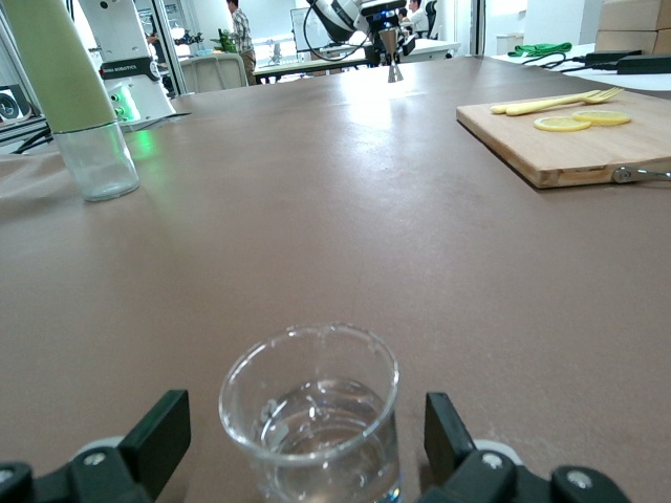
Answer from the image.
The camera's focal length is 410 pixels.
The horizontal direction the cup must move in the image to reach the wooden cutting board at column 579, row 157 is right.
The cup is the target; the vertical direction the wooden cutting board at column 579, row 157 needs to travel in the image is down.
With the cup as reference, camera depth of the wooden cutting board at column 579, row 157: farther.
